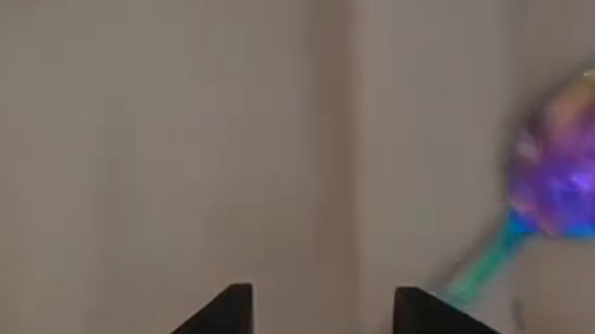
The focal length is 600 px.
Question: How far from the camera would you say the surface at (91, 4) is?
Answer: 171 millimetres

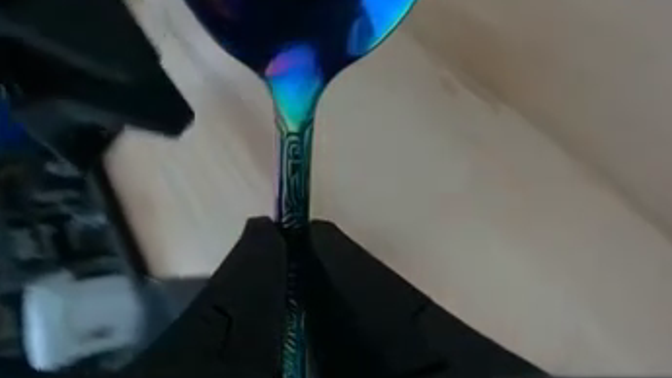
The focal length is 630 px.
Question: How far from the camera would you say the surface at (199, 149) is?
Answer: 485 millimetres

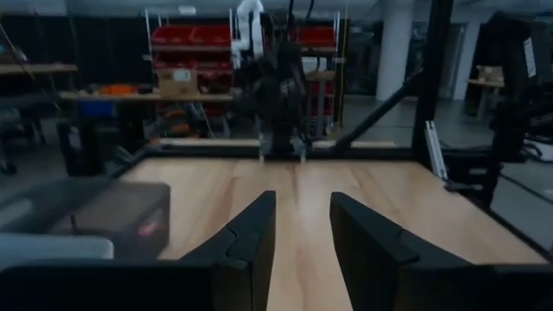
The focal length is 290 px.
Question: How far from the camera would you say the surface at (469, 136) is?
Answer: 3884 millimetres

